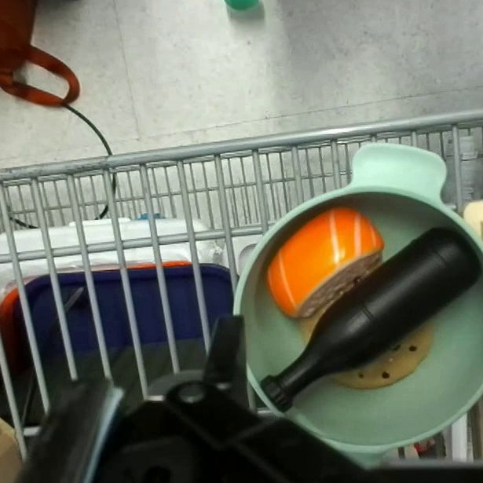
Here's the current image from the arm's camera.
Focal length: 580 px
What is the length of the black bottle at (429, 273) at its widest or tallest, whichever is longer? -> Somewhere around 4.3 in.
Do you know how wide the black bottle at (429, 273) is? -> Something like 1.2 in.
Camera distance of the pale green bowl at (373, 421)? -> Estimated at 10.7 in.
Tell me the distance from the viewpoint to the black bottle at (429, 273). -> 9.8 in or so.
